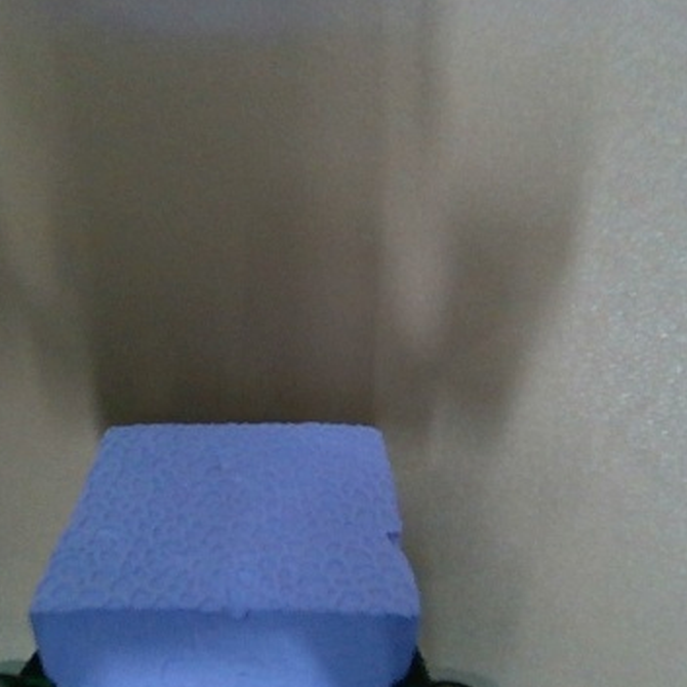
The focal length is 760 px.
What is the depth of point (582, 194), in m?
0.14
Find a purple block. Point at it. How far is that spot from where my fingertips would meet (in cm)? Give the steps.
Where the fingertips would meet: at (239, 651), depth ≈ 16.4 cm
Purple block: at (227, 609), depth ≈ 11.3 cm
Forward = object depth - fingertip depth = 11.3 - 16.4 = -5.1 cm
Right of the fingertips ≈ 0.1 cm
Down from the fingertips ≈ -2.6 cm
Straight-line distance = √(forward² + right² + down²) = √((-5.1)² + 0.1² + (-2.6)²) = 5.7 cm
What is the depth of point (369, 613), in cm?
11.2
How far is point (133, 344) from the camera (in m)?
0.18
